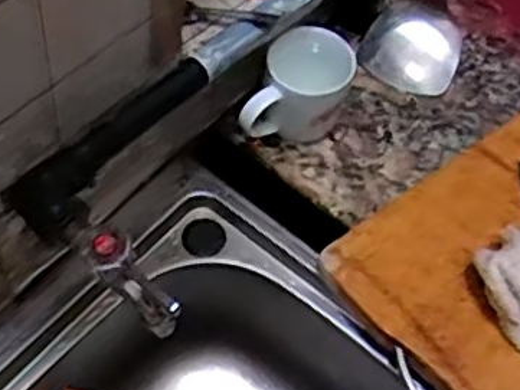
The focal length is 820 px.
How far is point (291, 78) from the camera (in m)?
0.699
